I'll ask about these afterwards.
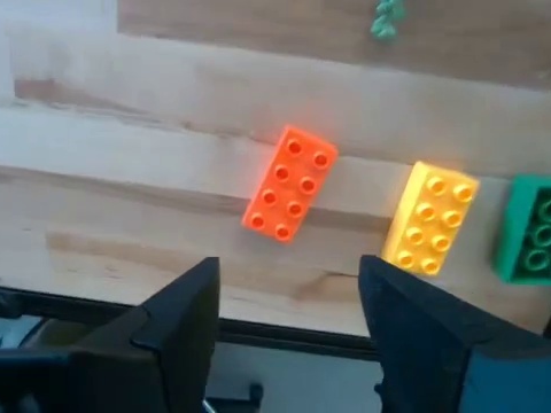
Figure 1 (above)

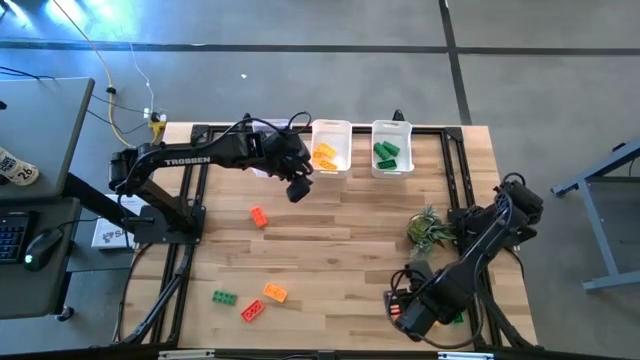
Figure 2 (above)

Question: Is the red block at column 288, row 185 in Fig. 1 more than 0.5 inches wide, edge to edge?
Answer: Yes.

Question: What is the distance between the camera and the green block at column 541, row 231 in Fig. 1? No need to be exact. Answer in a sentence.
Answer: From the lens, the green block at column 541, row 231 in Fig. 1 is about 9 inches away.

